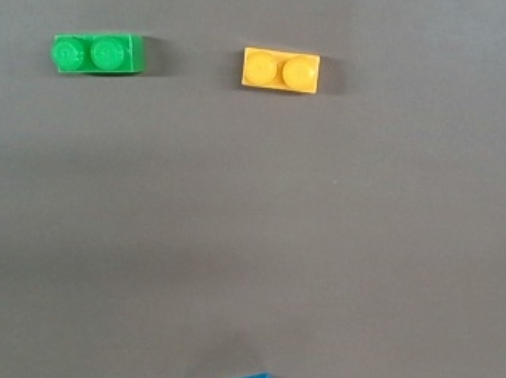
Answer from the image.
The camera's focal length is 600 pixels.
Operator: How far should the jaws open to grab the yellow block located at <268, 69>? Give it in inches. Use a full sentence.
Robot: The yellow block located at <268, 69> measures 1.2 inches across.
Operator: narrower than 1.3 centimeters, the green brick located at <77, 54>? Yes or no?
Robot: no
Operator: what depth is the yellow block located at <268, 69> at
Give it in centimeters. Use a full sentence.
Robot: Seen from the camera, the yellow block located at <268, 69> lies at a depth of 48.6 centimeters.
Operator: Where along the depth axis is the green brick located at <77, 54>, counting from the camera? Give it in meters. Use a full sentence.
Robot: From the lens, the green brick located at <77, 54> is about 0.475 meters away.
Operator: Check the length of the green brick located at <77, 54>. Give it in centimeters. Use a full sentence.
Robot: From one end to the other, the green brick located at <77, 54> is roughly 7.1 centimeters.
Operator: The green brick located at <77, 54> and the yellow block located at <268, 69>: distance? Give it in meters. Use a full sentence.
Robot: As the crow flies, the green brick located at <77, 54> to the yellow block located at <268, 69> is 0.153 meters.
